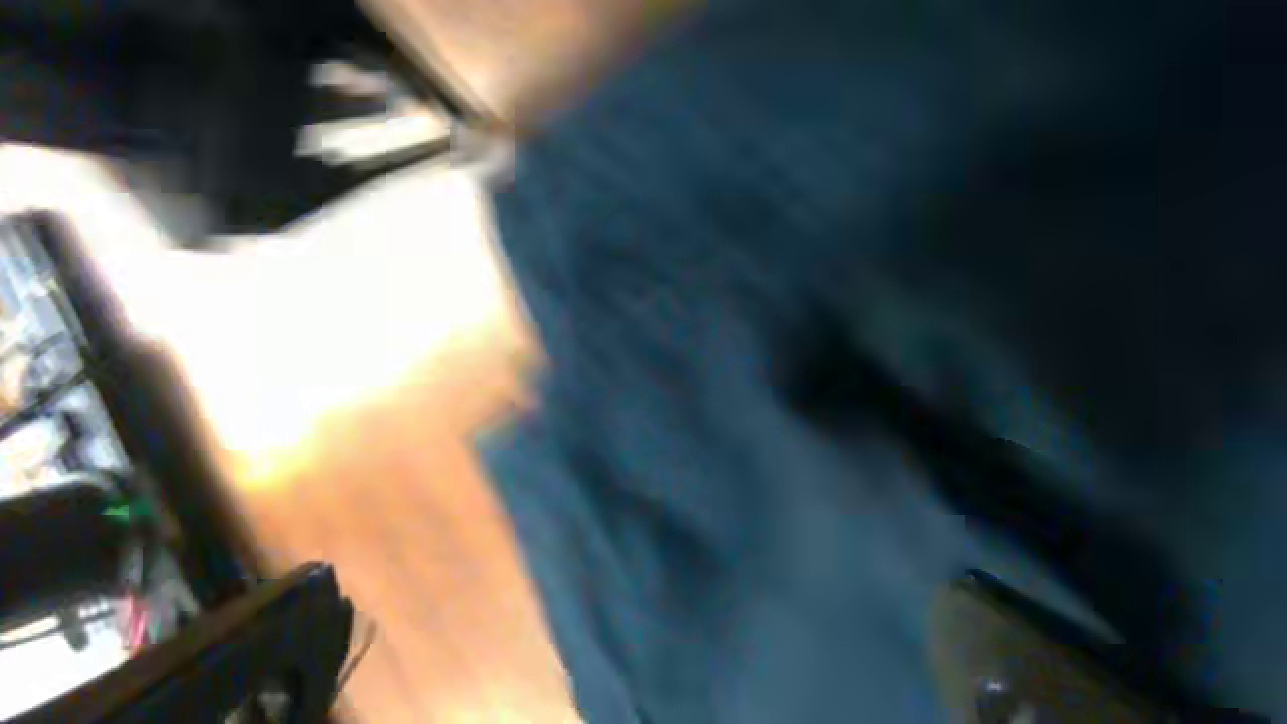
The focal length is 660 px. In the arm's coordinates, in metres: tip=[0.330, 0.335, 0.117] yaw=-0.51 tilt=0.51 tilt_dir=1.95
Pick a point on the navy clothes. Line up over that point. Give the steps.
Navy clothes: pixel (845, 363)
Spot straight below the gripper: (792, 434)
Gap right in the image: about 0.015 m
Gap up in the image: about 0.023 m
Image right, in the arm's axes = (cos(yaw), sin(yaw)) = (cos(-0.51), sin(-0.51)) = (0.873, -0.488)
Image up, in the arm's axes = (-sin(yaw), cos(yaw)) = (0.488, 0.873)
Move = gap right * image right + gap up * image up = 0.015 * (0.873, -0.488) + 0.023 * (0.488, 0.873) = (0.024, 0.013) m
New position = tip + move = (0.330, 0.335) + (0.024, 0.013) = (0.354, 0.348) m
Length of the move = sqrt(0.024^2 + 0.013^2) = 0.027 m
Already lined up (within 0.02 m)? 0.027 >= 0.02, so no
